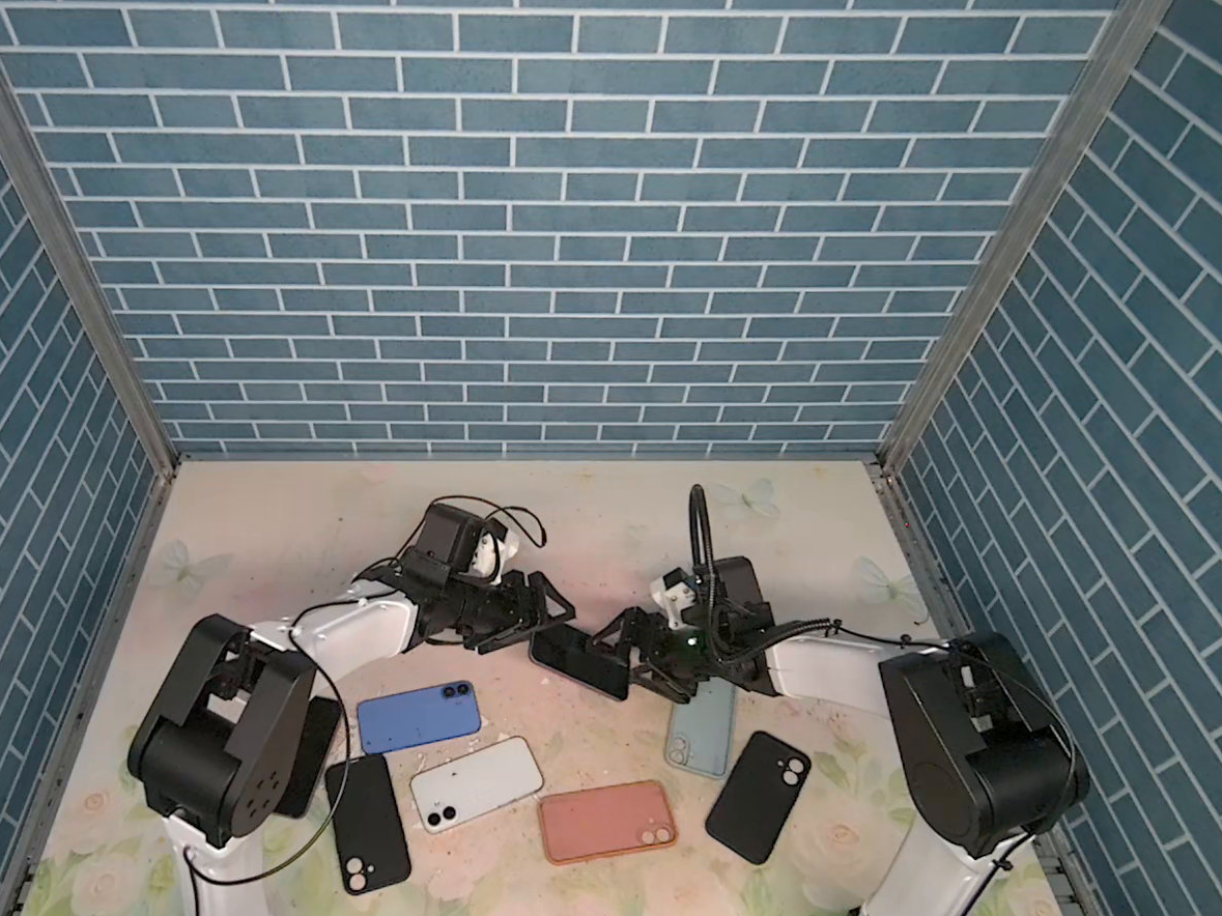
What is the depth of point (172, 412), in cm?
121.3
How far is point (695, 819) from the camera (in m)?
0.874
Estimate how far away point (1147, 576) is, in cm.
78.6
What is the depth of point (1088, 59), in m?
0.823
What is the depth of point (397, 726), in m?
0.941
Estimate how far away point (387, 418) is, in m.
1.219
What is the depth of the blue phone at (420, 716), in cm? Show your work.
Edges: (359, 729), (482, 704)
Real size: about 15.4 cm
Size in the image = sqrt((482 - 359)^2 + (729 - 704)^2) = 126 px
Focal length: about 760 px
Depth = focal length * real size / size in the image = 760 * 15.4 / 126 = 92.9 cm
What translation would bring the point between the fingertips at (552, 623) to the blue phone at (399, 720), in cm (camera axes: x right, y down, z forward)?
-19.0, 12.6, 3.4
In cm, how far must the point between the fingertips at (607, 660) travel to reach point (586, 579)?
15.8
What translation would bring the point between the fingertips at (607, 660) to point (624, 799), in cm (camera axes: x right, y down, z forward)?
0.9, 14.9, -7.3
